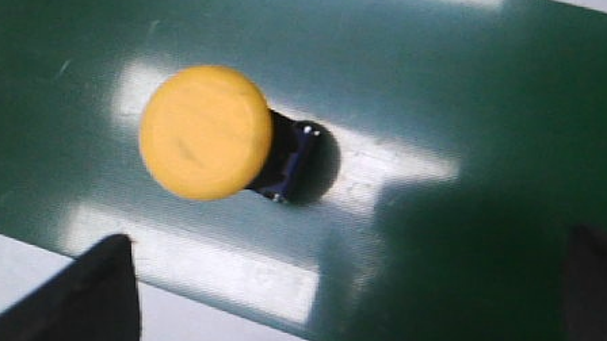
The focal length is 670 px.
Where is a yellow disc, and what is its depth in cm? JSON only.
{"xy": [206, 131], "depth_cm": 17.7}
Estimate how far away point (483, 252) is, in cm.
24.1
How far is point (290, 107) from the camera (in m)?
0.259
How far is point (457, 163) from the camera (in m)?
0.247
